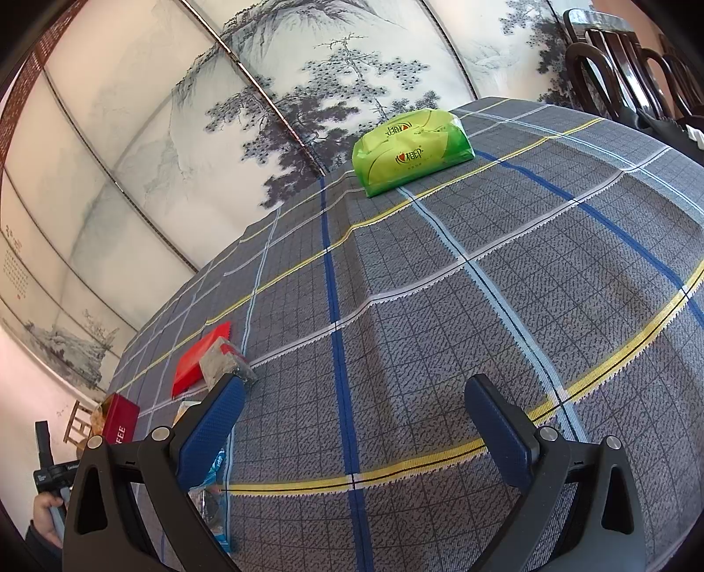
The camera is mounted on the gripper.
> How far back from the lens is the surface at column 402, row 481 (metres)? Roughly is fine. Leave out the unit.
0.10
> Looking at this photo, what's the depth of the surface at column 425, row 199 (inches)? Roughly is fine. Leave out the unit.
10
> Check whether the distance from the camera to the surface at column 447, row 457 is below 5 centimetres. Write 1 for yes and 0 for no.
0
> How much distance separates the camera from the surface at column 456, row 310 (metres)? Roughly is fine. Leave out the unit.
0.15
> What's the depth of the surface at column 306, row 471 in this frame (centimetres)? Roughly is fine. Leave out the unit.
13
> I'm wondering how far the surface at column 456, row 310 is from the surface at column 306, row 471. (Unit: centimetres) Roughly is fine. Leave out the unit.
13
